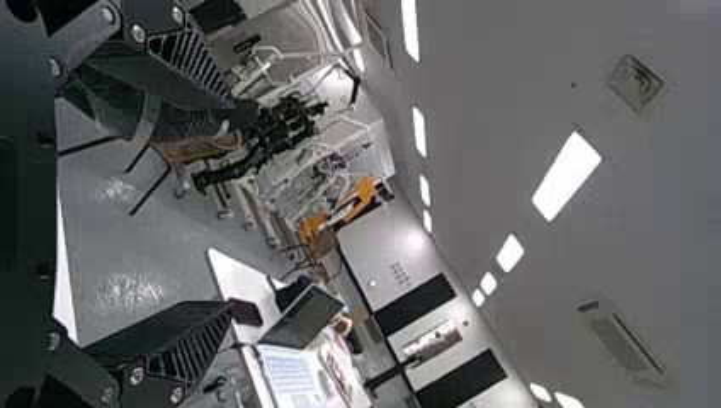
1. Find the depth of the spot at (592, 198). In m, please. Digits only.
2.806
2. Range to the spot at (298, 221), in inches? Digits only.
254.7
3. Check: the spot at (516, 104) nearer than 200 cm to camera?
No.
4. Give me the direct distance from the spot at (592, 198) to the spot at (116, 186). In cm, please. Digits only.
329.4
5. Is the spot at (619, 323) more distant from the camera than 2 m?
Yes.
